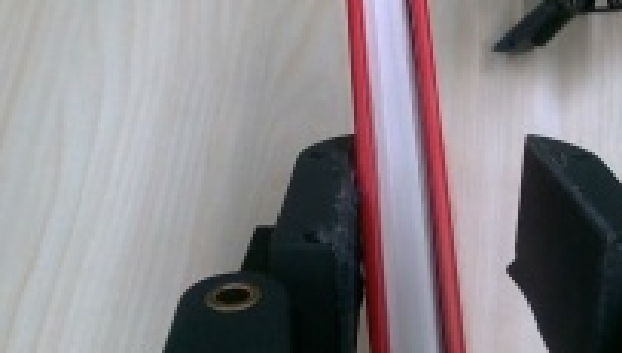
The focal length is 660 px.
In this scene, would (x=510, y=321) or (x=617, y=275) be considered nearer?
(x=617, y=275)

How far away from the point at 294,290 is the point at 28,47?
0.36 m

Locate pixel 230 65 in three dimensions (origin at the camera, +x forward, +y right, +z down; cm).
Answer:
(37.0, -4.3, -6.2)

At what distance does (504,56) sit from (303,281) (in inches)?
12.03

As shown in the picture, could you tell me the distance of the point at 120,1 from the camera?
390mm

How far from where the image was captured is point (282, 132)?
355 millimetres

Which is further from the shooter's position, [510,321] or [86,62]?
[86,62]

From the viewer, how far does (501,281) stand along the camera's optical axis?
31.8 centimetres

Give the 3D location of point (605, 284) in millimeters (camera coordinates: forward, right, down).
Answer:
(72, 33, 12)

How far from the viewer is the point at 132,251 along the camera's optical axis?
0.35 m

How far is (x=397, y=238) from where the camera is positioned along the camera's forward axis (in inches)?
3.64

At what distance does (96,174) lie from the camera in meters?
0.36

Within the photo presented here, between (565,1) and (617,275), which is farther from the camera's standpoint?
(565,1)

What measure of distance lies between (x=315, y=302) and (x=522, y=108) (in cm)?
29.3

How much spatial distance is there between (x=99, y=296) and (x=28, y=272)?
3.9 cm

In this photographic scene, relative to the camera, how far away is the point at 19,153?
0.37 meters

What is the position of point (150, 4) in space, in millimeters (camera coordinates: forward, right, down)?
(388, -91, -99)

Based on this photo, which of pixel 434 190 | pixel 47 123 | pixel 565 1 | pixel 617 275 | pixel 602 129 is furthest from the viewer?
pixel 47 123

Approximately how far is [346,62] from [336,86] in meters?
0.01

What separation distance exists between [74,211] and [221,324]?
1.015 feet

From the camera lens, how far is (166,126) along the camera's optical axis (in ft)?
1.19

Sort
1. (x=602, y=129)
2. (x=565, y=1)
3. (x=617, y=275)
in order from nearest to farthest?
(x=617, y=275) → (x=565, y=1) → (x=602, y=129)

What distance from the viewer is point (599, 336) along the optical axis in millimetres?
75
